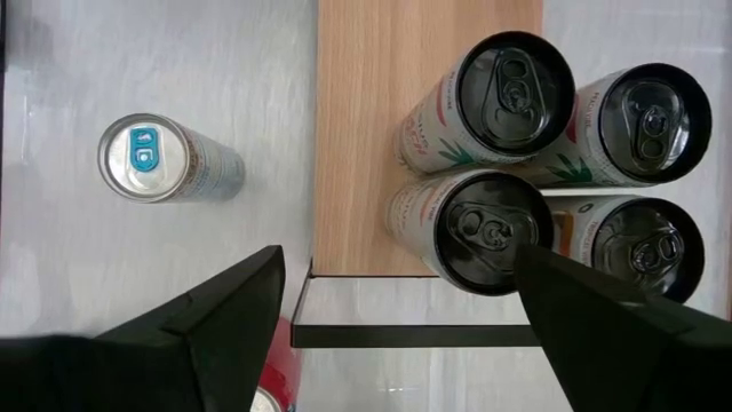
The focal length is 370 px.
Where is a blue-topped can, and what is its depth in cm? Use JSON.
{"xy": [164, 165], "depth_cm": 21.1}
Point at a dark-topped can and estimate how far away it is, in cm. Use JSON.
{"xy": [634, 142], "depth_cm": 16.7}
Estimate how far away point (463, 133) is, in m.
0.161
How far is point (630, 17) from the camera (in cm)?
37.7
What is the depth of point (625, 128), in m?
0.167
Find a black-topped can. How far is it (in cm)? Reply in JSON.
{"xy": [492, 115], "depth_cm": 16.1}
